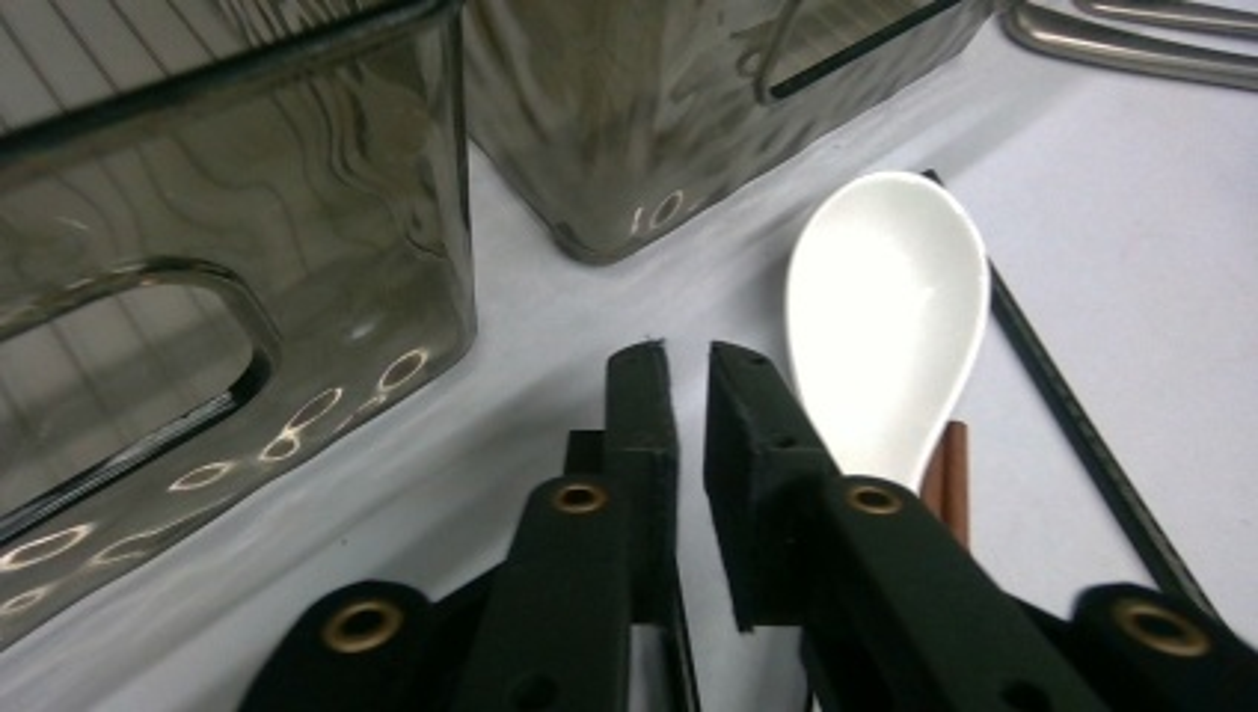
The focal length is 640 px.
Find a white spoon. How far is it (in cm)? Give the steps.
Location: (891, 318)
Edges: (785, 298), (978, 348)
Size in pixels = √((978 - 785)² + (348 - 298)²) = 199 px
Real size ≈ 4.1 cm
Depth = focal length · real size / size in pixels = 640 · 4.1 / 199 = 13.2 cm
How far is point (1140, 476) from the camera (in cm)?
14.1
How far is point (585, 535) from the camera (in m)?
0.063
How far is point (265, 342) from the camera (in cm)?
7.9
